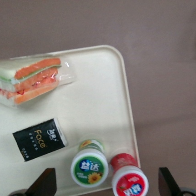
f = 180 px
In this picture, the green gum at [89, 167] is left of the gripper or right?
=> left
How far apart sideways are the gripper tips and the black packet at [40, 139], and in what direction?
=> left: 5.0 in
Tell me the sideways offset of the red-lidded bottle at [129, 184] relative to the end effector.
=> right: 1.0 in
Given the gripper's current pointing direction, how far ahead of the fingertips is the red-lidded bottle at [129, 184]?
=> 4.0 in
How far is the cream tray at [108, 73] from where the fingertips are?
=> 8.3 in
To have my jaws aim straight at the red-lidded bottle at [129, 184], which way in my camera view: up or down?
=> down
